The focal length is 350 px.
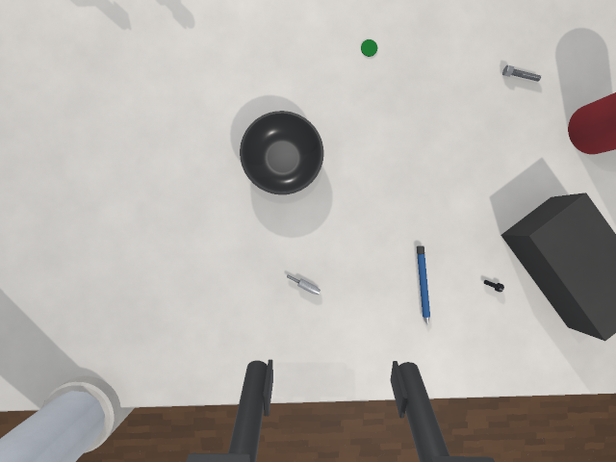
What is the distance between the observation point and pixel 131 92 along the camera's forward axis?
0.444m

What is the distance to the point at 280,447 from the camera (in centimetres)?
113.8

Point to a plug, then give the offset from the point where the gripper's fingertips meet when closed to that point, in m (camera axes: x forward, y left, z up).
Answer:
(305, 285), offset (0.293, 0.014, -0.009)

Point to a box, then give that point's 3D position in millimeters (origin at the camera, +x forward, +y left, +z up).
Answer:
(571, 261), at (406, -310, -36)

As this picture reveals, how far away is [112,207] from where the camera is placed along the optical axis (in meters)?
0.445

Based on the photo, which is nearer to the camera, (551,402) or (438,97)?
(438,97)

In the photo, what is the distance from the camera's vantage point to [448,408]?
3.794 feet

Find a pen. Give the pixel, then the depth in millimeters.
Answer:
(423,283), 450 millimeters

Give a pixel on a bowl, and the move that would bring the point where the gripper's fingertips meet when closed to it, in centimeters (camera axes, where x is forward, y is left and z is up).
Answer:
(281, 152), offset (29.7, 4.5, 16.2)

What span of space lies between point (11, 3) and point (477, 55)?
0.607 metres

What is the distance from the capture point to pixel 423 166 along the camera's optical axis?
0.458 meters

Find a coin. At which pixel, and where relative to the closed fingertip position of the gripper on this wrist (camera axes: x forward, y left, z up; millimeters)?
(369, 47), offset (302, -70, 301)

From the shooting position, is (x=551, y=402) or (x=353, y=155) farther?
(x=551, y=402)

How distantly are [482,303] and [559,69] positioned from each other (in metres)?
0.331

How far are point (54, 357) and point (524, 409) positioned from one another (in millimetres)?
1353

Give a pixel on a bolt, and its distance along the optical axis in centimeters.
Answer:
(497, 286), 45.4 centimeters

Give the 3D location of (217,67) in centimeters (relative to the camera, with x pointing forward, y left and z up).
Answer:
(44.8, 11.8, 21.2)

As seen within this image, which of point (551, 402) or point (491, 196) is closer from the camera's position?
point (491, 196)

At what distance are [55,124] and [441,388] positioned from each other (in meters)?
0.610

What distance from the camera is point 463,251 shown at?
461 millimetres

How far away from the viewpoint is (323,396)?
1.496 ft

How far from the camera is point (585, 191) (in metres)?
0.466

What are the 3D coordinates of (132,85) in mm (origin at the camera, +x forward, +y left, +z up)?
(444, 226, 188)
